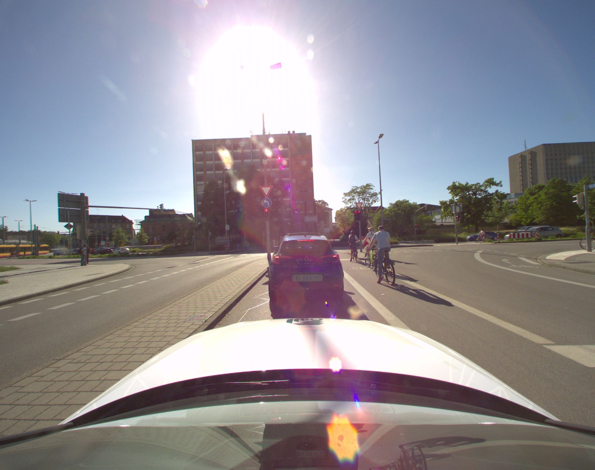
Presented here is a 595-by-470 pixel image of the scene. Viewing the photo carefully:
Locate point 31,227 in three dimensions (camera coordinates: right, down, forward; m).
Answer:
(-70.02, -1.59, 57.71)

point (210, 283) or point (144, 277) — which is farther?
point (144, 277)

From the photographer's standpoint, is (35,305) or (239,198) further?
(239,198)

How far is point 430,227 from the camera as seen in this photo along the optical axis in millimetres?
46367

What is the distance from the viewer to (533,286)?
6.05m

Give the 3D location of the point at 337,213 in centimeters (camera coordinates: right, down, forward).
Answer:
(1282, -718, 7937)

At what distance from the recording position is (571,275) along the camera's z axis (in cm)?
733

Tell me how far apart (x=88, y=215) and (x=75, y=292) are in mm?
17587

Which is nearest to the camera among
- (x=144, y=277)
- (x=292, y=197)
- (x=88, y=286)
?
(x=88, y=286)

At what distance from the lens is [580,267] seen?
8.10 meters

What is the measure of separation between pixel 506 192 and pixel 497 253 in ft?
128

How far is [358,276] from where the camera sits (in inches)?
316

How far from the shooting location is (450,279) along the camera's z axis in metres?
7.25

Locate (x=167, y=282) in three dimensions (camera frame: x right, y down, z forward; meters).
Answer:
(-4.85, 1.74, 8.07)

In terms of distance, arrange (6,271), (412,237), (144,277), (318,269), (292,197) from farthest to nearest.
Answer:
(292,197) > (412,237) > (6,271) > (144,277) > (318,269)

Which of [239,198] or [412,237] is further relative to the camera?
[239,198]

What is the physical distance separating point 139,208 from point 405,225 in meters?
43.4

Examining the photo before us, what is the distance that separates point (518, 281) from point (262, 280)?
793 centimetres

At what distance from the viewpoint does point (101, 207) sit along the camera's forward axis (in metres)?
20.5

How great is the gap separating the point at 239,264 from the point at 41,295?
24.2ft

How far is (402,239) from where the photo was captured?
44788mm

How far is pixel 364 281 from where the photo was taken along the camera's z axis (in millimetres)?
7208

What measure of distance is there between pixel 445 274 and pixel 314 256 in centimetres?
603
